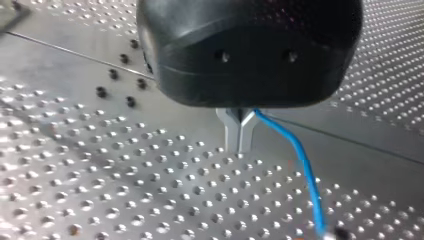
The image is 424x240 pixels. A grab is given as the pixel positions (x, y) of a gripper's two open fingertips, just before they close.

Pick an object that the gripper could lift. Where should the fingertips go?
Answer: [[281, 173], [325, 160]]

